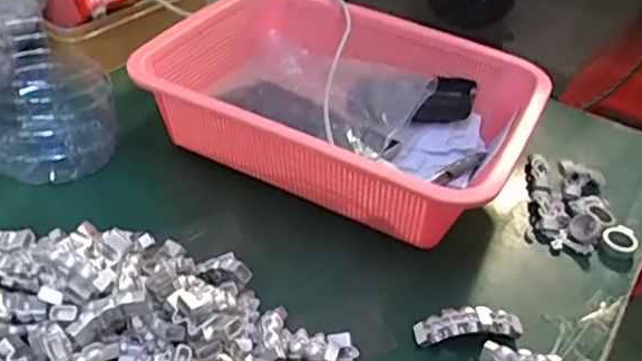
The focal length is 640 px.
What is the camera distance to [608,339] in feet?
1.436

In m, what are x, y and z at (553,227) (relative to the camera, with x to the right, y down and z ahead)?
(0.182, 0.037, 0.510)

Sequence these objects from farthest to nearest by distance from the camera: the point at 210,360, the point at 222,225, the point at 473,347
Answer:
the point at 222,225, the point at 473,347, the point at 210,360

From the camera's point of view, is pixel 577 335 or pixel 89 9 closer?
pixel 577 335

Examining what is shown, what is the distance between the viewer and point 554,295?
0.458m

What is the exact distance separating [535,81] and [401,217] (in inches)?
6.88

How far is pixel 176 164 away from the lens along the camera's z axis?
537 mm

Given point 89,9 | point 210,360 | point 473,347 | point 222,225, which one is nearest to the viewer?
point 210,360

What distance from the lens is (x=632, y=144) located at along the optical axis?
2.072 feet

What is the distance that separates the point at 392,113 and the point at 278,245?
0.146m

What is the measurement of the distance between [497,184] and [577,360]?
0.413ft

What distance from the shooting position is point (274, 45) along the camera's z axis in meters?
0.634

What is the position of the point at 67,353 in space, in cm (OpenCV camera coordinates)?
(-13.7, 9.4, 34.4)

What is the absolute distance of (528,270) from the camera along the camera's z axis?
47.4 cm

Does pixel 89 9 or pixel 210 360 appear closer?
pixel 210 360

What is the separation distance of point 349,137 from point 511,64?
15.8cm

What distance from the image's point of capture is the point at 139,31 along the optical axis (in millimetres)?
636

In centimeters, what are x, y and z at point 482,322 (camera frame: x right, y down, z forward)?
(10.2, 9.0, 41.1)

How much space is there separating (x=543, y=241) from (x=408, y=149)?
0.422 ft

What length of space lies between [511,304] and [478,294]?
0.023 metres

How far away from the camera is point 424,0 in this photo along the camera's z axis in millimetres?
714

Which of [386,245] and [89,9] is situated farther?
[89,9]

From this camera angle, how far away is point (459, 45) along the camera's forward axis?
57.9 cm
